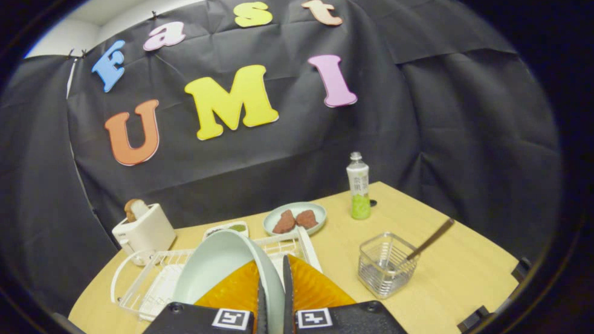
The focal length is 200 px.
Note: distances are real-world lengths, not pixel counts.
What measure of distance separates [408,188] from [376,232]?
2.249 ft

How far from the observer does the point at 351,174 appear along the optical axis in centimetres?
53.3

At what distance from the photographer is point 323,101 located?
32.57 inches

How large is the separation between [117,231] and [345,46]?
130.2 centimetres

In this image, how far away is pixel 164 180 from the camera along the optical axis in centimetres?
71.2

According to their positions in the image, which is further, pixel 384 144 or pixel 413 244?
pixel 384 144

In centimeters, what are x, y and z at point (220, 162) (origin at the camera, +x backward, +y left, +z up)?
(-77.0, 31.6, 2.3)

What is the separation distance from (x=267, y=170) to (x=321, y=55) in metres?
0.684

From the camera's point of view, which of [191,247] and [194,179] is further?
[194,179]

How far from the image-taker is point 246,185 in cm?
80.9

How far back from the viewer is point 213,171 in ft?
2.512

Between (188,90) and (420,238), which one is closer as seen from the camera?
(420,238)

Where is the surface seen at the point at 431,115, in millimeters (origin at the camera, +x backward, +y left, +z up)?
(-782, -699, 315)

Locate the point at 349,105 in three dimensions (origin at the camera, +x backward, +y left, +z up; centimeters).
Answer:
(-85.8, -25.3, 33.5)

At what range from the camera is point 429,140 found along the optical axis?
0.857 m

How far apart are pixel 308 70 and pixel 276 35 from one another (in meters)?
0.275

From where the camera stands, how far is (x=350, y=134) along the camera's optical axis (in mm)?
882

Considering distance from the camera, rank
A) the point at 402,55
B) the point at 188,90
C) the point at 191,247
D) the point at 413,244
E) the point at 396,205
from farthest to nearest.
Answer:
the point at 402,55 > the point at 188,90 > the point at 396,205 > the point at 191,247 > the point at 413,244

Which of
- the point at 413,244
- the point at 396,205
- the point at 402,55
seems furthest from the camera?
the point at 402,55

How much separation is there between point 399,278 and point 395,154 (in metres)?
0.843

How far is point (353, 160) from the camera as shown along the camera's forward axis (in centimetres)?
53.5

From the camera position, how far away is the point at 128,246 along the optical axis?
36.4 cm

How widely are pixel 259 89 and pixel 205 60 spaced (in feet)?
1.012
